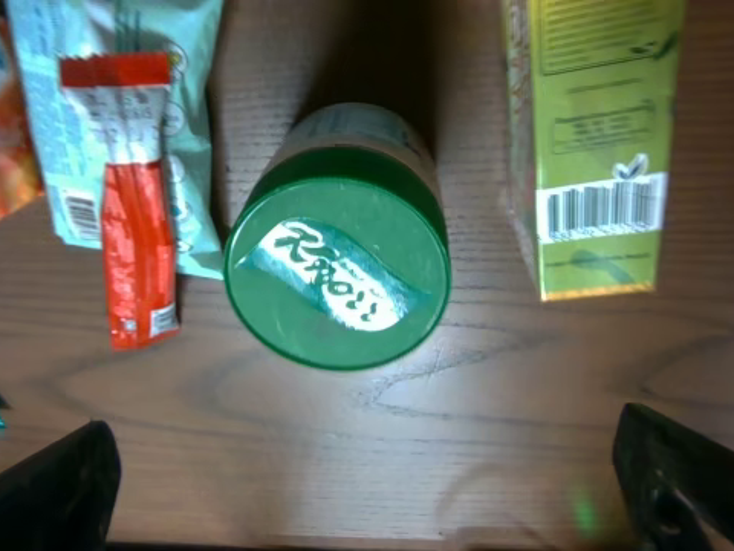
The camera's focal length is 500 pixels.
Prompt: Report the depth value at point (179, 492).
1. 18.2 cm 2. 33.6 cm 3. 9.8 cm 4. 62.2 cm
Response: 2.

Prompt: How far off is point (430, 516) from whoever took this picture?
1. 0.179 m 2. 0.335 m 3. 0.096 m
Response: 2.

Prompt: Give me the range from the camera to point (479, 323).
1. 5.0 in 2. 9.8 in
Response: 2.

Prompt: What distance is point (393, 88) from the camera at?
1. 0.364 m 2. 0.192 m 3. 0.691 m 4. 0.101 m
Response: 2.

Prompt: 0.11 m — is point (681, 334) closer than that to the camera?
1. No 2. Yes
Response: 1.

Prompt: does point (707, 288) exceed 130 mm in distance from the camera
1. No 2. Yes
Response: 2.

